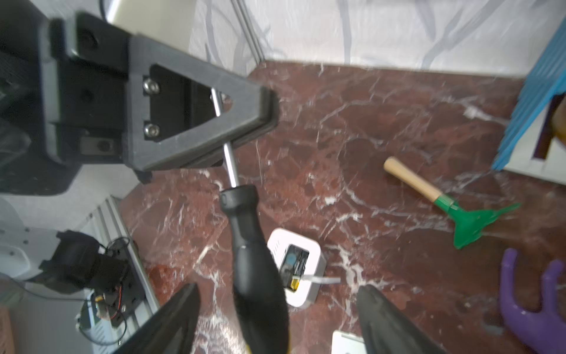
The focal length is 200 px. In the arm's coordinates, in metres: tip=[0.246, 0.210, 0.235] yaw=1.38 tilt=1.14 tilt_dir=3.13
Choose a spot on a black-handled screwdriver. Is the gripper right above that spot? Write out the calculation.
Black-handled screwdriver: pixel (244, 233)
Going straight down, the gripper lands at: (277, 291)
Error right in the picture: about -0.009 m
Error up in the picture: about 0.021 m
Picture right, in the arm's axes = (cos(yaw), sin(yaw)) = (cos(1.38), sin(1.38)) = (0.190, 0.982)
Picture up, in the arm's axes = (-sin(yaw), cos(yaw)) = (-0.982, 0.190)
Move = error right * picture right + error up * picture up = -0.009 * (0.190, 0.982) + 0.021 * (-0.982, 0.190) = (-0.022, -0.005) m
Goal = tip + move = (0.246, 0.210) + (-0.022, -0.005) = (0.224, 0.205) m
Distance to move = sqrt((-0.022)^2 + (-0.005)^2) = 0.023 m
Lined up (within 0.02 m)? 0.023 >= 0.02, so no
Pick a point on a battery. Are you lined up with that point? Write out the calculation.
Battery: pixel (297, 266)
Going straight down, the gripper lands at: (277, 291)
Error right in the picture: about -0.044 m (measured in the arm's xy plane; from this camera angle, the point appears right of the landing spot)
Error up in the picture: about 0.064 m
Picture right, in the arm's axes = (cos(yaw), sin(yaw)) = (cos(1.38), sin(1.38)) = (0.190, 0.982)
Picture up, in the arm's axes = (-sin(yaw), cos(yaw)) = (-0.982, 0.190)
Move = error right * picture right + error up * picture up = -0.044 * (0.190, 0.982) + 0.064 * (-0.982, 0.190) = (-0.071, -0.031) m
Goal = tip + move = (0.246, 0.210) + (-0.071, -0.031) = (0.175, 0.179) m
Distance to move = sqrt((-0.071)^2 + (-0.031)^2) = 0.077 m
Lined up (within 0.02 m)? 0.077 >= 0.02, so no
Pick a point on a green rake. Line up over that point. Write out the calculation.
Green rake: pixel (459, 221)
Going straight down, the gripper lands at: (277, 291)
Error right in the picture: about 0.182 m
Error up in the picture: about 0.105 m
Picture right, in the arm's axes = (cos(yaw), sin(yaw)) = (cos(1.38), sin(1.38)) = (0.190, 0.982)
Picture up, in the arm's axes = (-sin(yaw), cos(yaw)) = (-0.982, 0.190)
Move = error right * picture right + error up * picture up = 0.182 * (0.190, 0.982) + 0.105 * (-0.982, 0.190) = (-0.069, 0.199) m
Goal = tip + move = (0.246, 0.210) + (-0.069, 0.199) = (0.177, 0.409) m
Distance to move = sqrt((-0.069)^2 + 0.199^2) = 0.211 m
Lined up before the move (within 0.02 m)? 0.211 >= 0.02, so no
